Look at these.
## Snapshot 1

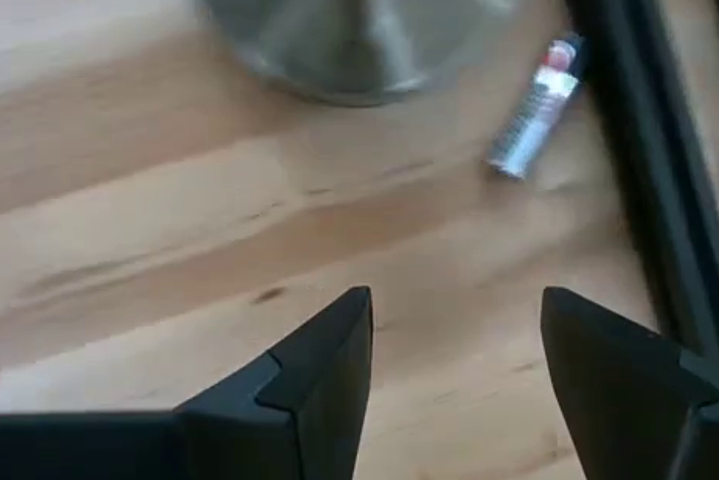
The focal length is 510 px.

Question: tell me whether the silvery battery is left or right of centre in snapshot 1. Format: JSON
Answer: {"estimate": "right"}

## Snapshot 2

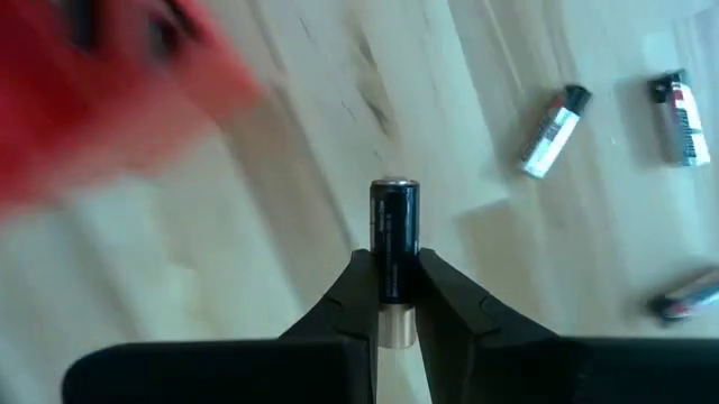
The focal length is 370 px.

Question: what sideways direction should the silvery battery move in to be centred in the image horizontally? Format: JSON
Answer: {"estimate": "left"}

